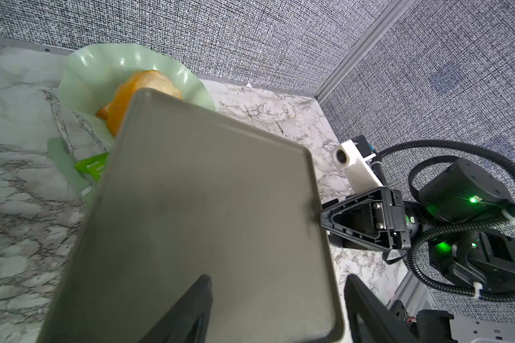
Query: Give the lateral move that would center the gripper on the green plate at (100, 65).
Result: Left 0.295 m.
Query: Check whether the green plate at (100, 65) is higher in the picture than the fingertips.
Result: Yes.
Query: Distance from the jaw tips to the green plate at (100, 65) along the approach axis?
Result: 0.306 m.
